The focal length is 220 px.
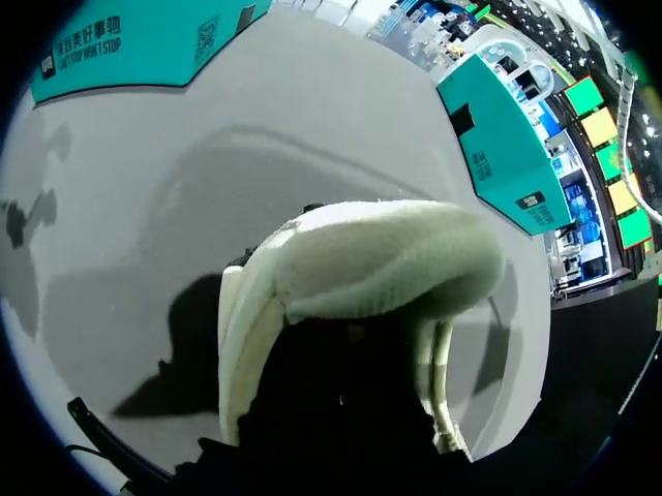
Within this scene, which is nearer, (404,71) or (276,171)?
(276,171)

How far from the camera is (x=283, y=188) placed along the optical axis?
153 mm

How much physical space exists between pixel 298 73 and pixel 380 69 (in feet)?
0.57

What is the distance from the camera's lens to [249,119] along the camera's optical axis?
15.5cm

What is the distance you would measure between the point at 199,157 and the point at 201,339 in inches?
4.85

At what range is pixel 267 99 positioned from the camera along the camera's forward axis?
0.551ft

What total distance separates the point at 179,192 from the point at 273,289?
4.87 inches

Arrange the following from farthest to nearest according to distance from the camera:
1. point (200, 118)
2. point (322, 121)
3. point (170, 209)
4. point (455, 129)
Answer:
point (455, 129) > point (322, 121) > point (200, 118) > point (170, 209)

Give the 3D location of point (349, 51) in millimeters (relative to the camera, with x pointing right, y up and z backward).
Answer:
(26, 313, -266)

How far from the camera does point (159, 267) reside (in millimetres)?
103

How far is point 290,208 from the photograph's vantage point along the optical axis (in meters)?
0.15

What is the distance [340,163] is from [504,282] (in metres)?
0.31

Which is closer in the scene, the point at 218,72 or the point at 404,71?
the point at 218,72

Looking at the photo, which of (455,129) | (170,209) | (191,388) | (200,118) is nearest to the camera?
(191,388)

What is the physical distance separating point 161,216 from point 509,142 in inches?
16.14

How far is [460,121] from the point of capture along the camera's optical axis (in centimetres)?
31.2

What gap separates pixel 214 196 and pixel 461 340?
27.1 cm

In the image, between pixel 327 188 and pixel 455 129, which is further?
pixel 455 129

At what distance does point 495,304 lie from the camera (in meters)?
0.24

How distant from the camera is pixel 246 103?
0.16 m

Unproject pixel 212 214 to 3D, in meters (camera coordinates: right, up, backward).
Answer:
(-0.078, 0.016, -0.126)

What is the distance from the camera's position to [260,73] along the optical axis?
174mm

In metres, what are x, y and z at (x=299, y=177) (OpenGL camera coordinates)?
(-0.026, 0.047, -0.161)
